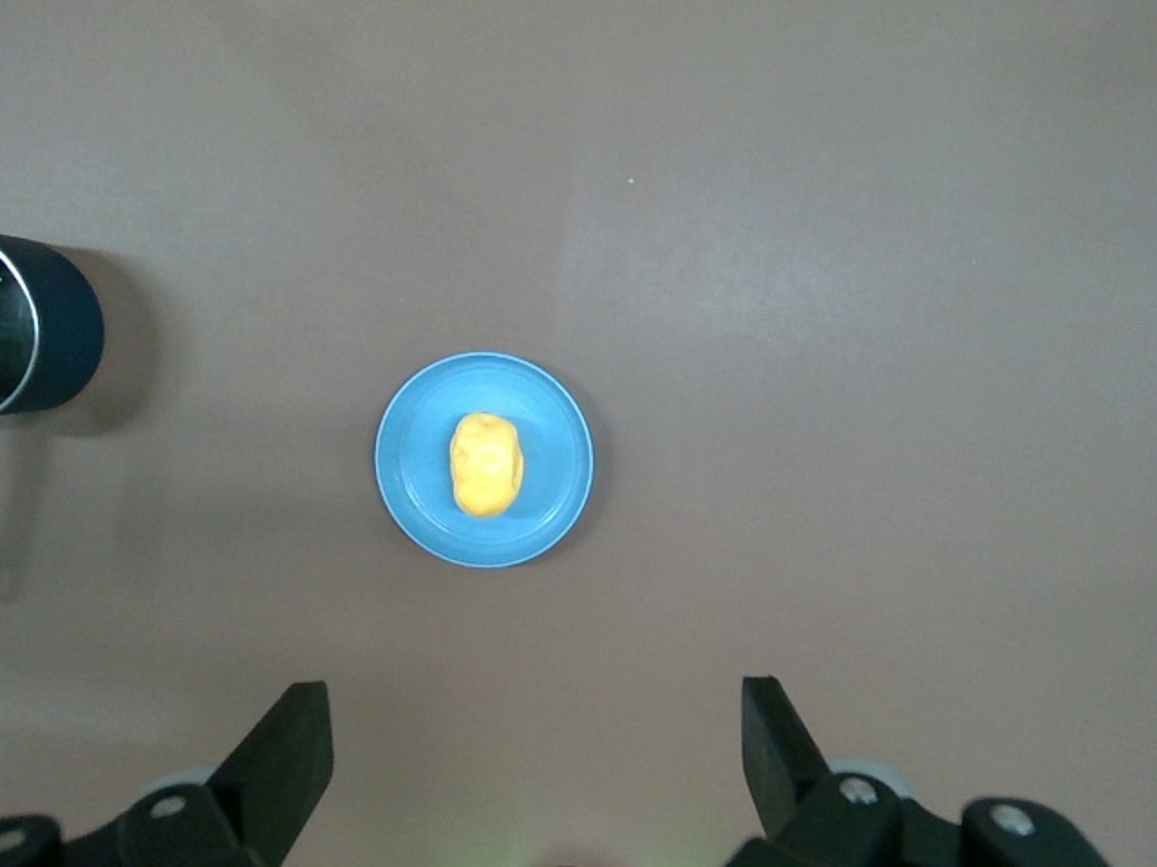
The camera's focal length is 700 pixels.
Set the gripper width for the plate: how wide is it? In cm, please. Reply in plain English.
The span of the plate from edge to edge is 19.7 cm.
how wide the yellow potato is? In cm, please. Reply in plain English.
The physical width of the yellow potato comes out to 6.2 cm.
Need the yellow potato's length. In cm, please. Reply in plain English.
The length of the yellow potato is about 9.0 cm.
